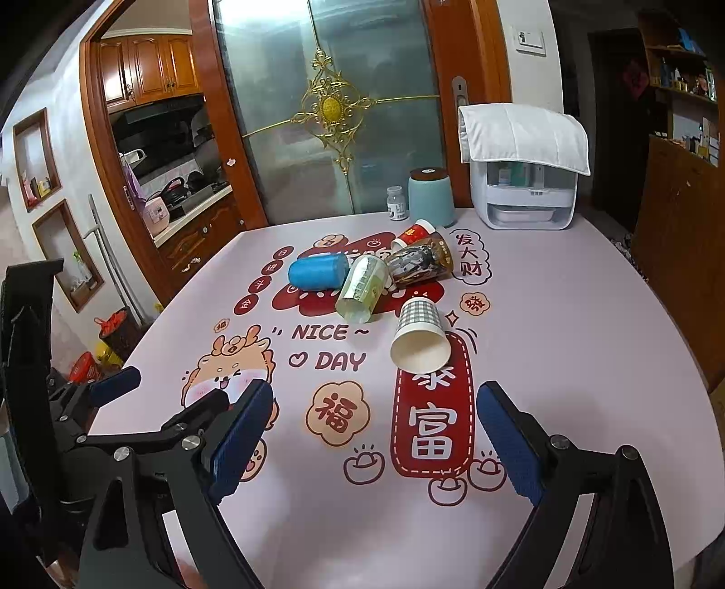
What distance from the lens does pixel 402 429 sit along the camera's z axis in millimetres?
295

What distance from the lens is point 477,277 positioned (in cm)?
48.0

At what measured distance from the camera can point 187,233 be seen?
1.379m

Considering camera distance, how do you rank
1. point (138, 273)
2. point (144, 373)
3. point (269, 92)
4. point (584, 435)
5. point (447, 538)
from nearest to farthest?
point (447, 538) < point (584, 435) < point (144, 373) < point (269, 92) < point (138, 273)

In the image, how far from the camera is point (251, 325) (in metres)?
0.480

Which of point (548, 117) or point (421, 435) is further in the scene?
point (548, 117)

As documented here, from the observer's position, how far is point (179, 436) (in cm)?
9.3

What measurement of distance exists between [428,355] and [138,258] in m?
1.494

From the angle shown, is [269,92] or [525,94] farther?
[269,92]

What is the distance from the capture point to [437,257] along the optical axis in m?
0.443

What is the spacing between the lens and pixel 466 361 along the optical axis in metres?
0.350

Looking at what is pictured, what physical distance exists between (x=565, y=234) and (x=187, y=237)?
6.038 ft

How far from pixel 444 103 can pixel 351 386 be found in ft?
2.324

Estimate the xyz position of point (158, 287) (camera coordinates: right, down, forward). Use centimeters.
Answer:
(-117.0, -12.9, 116.5)

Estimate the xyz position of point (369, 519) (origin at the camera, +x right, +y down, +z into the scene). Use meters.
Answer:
(-0.005, 0.208, 0.221)

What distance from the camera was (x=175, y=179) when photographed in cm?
137.6

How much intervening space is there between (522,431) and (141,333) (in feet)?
6.048

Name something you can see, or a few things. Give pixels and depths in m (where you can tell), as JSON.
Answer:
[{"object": "translucent pale green cup", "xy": [361, 288], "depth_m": 0.415}, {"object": "small red paper cup", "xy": [415, 234]}, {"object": "grey-checked paper cup", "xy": [420, 336], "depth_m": 0.325}, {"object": "blue plastic cup", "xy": [317, 272], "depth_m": 0.480}]
